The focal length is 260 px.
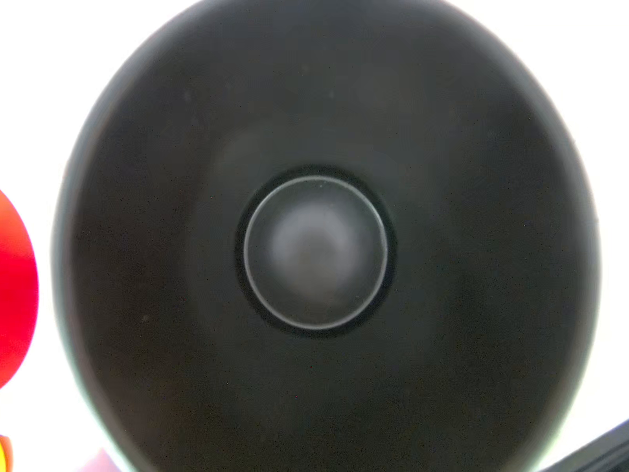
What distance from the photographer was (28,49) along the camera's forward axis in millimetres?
178

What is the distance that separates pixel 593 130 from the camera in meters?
0.15

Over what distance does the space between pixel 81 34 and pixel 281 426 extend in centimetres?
24.9

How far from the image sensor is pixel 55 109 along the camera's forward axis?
0.18 meters

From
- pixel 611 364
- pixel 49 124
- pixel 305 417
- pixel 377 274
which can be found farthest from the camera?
pixel 49 124

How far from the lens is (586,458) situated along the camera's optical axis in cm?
14.1

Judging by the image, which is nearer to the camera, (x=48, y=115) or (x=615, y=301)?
(x=615, y=301)

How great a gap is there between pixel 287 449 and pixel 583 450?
179 mm

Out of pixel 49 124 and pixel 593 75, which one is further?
pixel 49 124

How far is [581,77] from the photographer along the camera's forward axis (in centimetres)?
14.7

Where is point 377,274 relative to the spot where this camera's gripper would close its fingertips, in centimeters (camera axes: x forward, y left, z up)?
(2.9, -3.3, 3.8)

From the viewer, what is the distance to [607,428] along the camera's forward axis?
0.468 ft

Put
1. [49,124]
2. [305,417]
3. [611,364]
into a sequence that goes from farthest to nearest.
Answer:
[49,124] → [611,364] → [305,417]

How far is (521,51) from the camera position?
15.0 centimetres

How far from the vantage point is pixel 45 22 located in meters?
0.18

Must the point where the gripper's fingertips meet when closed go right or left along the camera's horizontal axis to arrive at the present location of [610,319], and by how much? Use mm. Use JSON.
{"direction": "right", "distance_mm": 160}

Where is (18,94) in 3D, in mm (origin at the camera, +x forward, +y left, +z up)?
(179, 206, 92)

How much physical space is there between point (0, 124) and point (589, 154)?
0.37m

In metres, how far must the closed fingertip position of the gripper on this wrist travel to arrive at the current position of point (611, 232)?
0.18

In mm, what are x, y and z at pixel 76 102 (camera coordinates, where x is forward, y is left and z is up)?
(175, 160, 84)

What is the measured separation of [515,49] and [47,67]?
11.35 inches

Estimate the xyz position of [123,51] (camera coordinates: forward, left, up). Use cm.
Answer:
(17.2, 12.4, 11.1)

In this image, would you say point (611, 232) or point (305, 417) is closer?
point (305, 417)

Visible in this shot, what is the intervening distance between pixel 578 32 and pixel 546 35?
1.4 cm

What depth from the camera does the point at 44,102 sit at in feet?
0.58
